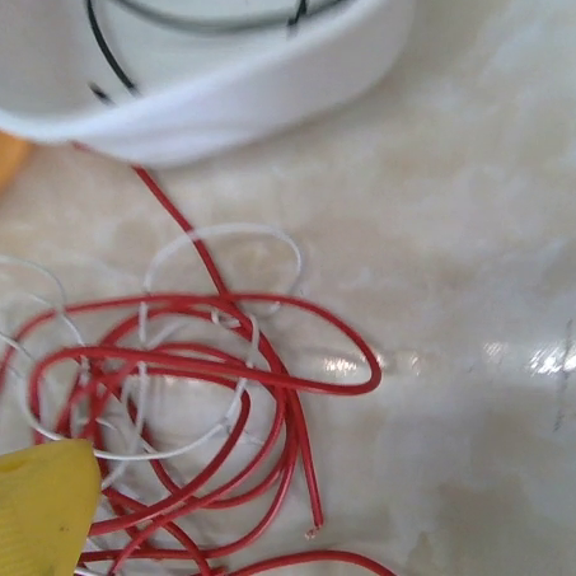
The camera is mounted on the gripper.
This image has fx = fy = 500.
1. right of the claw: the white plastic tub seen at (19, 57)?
no
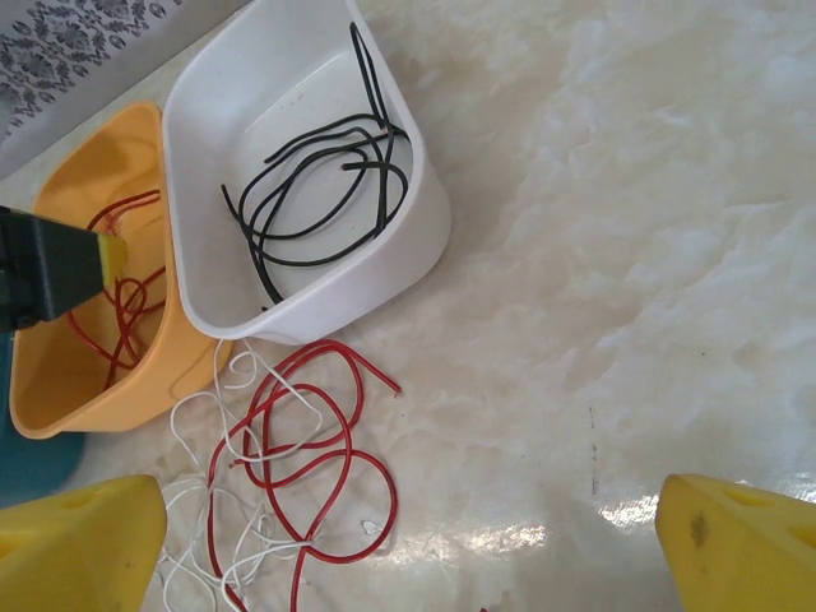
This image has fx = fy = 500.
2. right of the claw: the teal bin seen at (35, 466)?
no
